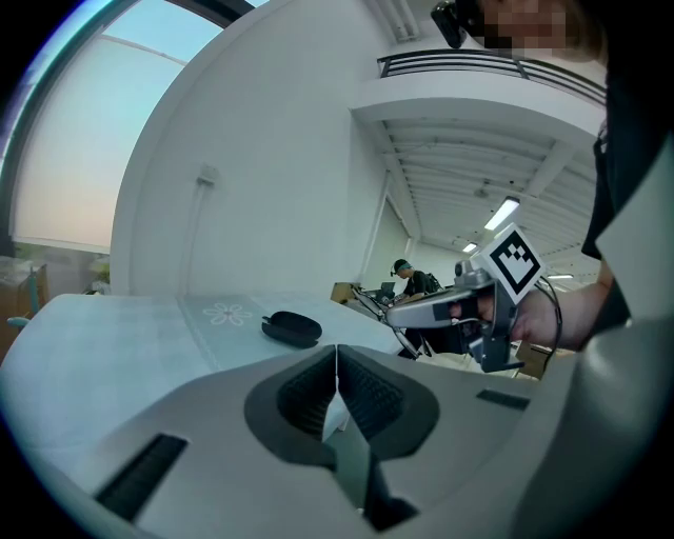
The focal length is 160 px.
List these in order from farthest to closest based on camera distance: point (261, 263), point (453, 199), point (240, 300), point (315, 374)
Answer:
point (453, 199), point (261, 263), point (240, 300), point (315, 374)

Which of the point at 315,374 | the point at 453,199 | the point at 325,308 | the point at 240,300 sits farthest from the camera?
the point at 453,199

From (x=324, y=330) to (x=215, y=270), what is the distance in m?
0.649

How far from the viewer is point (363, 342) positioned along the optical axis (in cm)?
52.5

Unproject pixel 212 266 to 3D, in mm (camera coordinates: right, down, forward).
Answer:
(-640, -8, 698)

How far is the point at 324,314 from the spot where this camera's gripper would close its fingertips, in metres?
0.613

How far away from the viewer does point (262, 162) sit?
746mm

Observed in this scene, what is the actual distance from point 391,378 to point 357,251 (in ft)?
6.141

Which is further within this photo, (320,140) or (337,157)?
(337,157)

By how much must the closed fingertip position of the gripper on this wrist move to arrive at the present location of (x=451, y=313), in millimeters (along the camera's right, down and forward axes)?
(117, -4, 39)

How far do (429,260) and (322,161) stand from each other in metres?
4.223

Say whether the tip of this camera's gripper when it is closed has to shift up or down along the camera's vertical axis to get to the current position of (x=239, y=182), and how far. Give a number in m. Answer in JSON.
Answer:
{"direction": "up", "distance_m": 0.498}

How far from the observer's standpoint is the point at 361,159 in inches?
57.12

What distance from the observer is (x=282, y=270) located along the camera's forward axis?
107.7 centimetres

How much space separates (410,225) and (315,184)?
127.64 inches

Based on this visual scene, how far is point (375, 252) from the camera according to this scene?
2.743 m

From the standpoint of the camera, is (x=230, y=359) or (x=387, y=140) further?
(x=387, y=140)

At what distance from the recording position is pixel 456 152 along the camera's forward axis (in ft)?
4.330

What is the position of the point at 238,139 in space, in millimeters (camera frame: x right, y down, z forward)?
(-495, -653, 595)

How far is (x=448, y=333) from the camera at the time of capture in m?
0.176

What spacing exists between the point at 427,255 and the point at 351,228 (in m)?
3.591

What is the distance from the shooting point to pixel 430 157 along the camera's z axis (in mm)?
1609

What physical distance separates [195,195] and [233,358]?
28.39 inches

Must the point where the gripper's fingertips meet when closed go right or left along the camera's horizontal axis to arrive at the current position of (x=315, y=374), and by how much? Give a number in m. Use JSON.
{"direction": "left", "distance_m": 0.020}

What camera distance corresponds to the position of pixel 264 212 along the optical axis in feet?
2.809

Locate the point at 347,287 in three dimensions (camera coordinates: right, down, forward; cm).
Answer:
(12.6, 24.0, 192.4)
